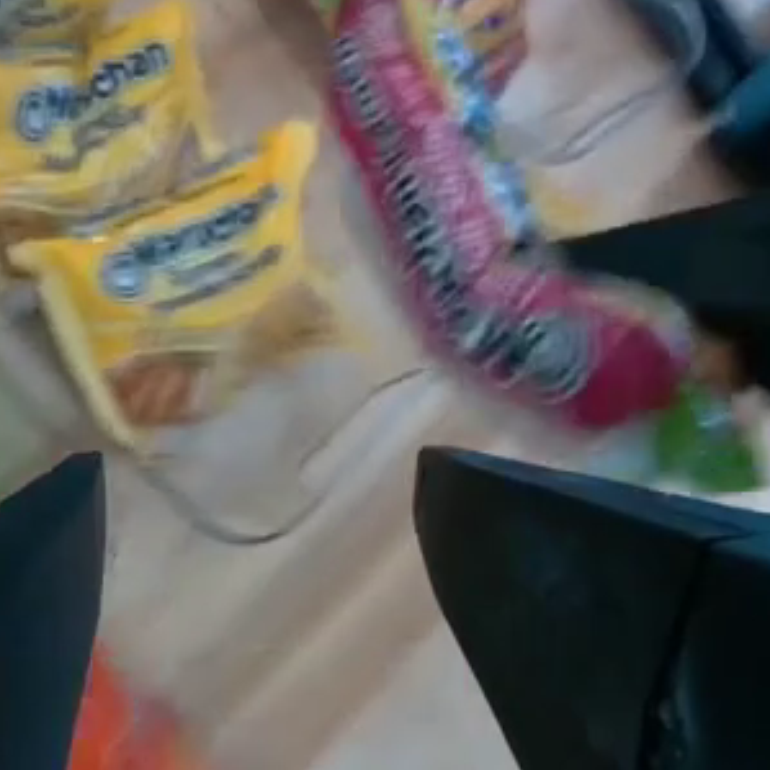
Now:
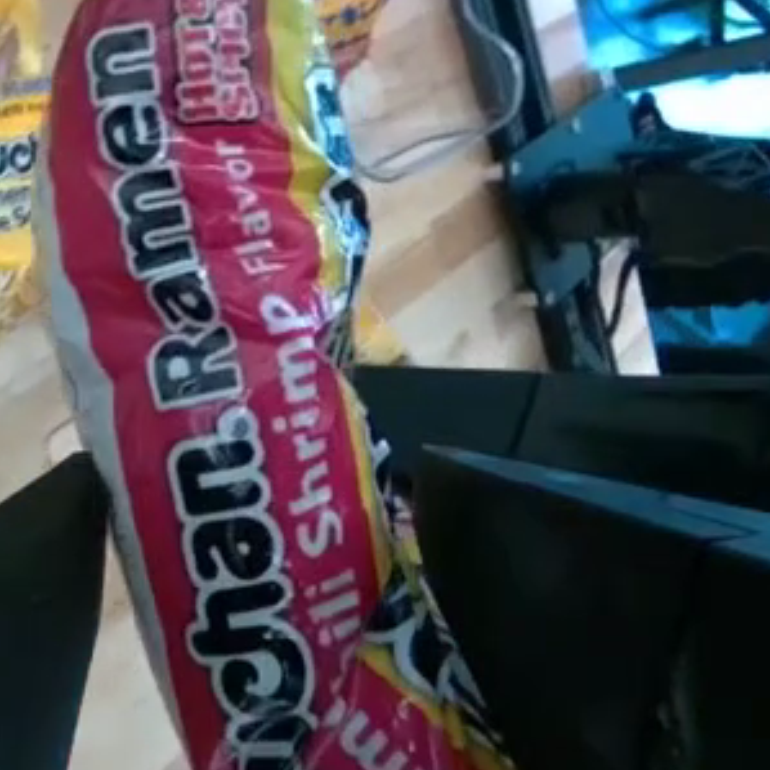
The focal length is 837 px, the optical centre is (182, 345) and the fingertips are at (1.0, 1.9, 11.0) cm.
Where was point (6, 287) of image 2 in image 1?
[234, 341]
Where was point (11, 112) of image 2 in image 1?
[203, 192]
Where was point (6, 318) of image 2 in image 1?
[241, 370]
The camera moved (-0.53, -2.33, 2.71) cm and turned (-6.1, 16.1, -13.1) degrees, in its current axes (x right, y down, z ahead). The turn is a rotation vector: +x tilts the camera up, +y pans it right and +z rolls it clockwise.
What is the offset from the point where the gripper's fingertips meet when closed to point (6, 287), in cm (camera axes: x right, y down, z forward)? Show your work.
Match in image 1: (234, 341)
Lens distortion: small
Corrected for the turn = (234, 341) rotated by (6.1, -16.1, 13.1) degrees = (7, 235)
Shift in y = 235 - 287 = -52 px
Pixels from centre = 235 - 345 = -110 px
Depth = (focal length · move down - pixels from centre · move ahead) / shift = (837 · (-2.33) - (-110) · 2.71) / (-52) = (-1950.21 - (-298.1)) / (-52) = -1652.11 / (-52) = 31.8 cm
Right of the camera = (x - centre x) · depth / focal length = (6 - 182) · 31.8 / 837 = -6.7 cm
Down from the camera = (y - centre y) · depth / focal length = (287 - 345) · 31.8 / 837 = -2.2 cm
Offset = (right, down, depth) - fingertips = (-6.7, -2.2, 31.8) - (1.0, 1.9, 11.0) = (-7.7, -4.1, 20.8) cm
Between the fingers? no
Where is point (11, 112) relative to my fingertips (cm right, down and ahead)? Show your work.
Match in image 1: (203, 192)
Lens distortion: small
Corrected for the turn = (203, 192) rotated by (6.1, -16.1, 13.1) degrees = (10, 74)
Shift in y = 74 - 112 = -38 px
Pixels from centre = 74 - 345 = -271 px
Depth = (focal length · move down - pixels from centre · move ahead) / shift = (837 · (-2.33) - (-271) · 2.71) / (-38) = (-1950.21 - (-734.41)) / (-38) = -1215.8 / (-38) = 32.0 cm
Right of the camera = (x - centre x) · depth / focal length = (11 - 182) · 32.0 / 837 = -6.5 cm
Down from the camera = (y - centre y) · depth / focal length = (112 - 345) · 32.0 / 837 = -8.9 cm
Offset = (right, down, depth) - fingertips = (-6.5, -8.9, 32.0) - (1.0, 1.9, 11.0) = (-7.5, -10.8, 21.0) cm
Between the fingers? no
